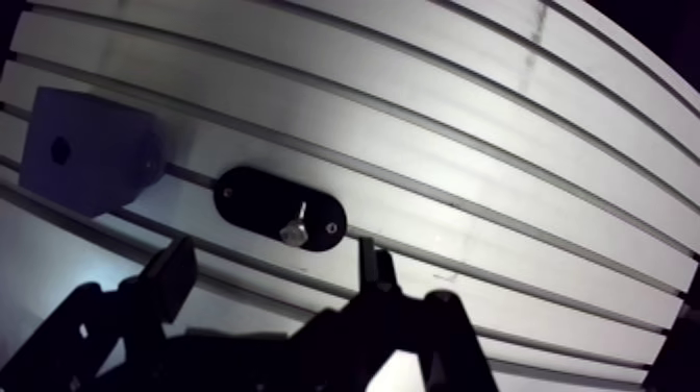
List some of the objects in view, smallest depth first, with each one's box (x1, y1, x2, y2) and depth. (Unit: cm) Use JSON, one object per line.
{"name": "purple plastic block", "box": [20, 88, 165, 217], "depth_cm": 22.1}
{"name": "black oval plate", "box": [214, 167, 347, 251], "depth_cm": 29.1}

